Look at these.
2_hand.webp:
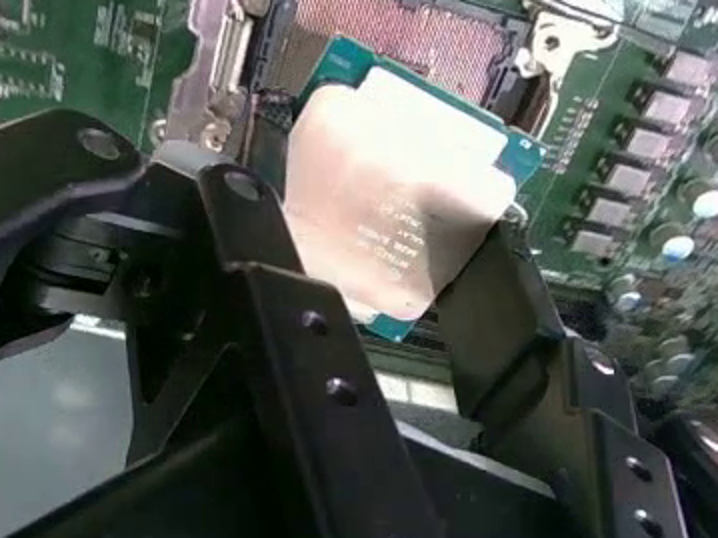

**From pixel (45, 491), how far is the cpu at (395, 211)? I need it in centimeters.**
10.8 centimeters

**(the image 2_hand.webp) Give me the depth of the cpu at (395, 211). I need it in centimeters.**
15.6 centimeters

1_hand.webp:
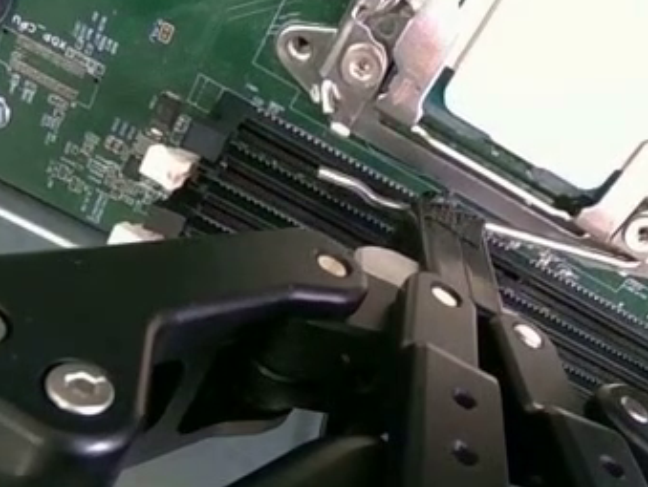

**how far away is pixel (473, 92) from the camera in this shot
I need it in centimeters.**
14.6 centimeters

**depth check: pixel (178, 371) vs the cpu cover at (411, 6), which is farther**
the cpu cover at (411, 6)

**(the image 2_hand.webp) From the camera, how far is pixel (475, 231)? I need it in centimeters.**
15.7 centimeters

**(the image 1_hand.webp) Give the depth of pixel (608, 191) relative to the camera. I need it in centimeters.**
15.3 centimeters

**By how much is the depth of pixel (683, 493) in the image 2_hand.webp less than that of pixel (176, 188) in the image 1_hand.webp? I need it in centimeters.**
3.8 centimeters

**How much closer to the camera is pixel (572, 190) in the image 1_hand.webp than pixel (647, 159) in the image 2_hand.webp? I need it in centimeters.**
4.9 centimeters

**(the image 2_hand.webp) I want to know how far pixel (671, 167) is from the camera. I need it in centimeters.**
21.0 centimeters

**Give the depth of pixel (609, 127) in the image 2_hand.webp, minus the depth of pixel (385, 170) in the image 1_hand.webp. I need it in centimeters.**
3.9 centimeters

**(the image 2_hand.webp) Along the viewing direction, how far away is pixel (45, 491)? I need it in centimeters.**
18.6 centimeters

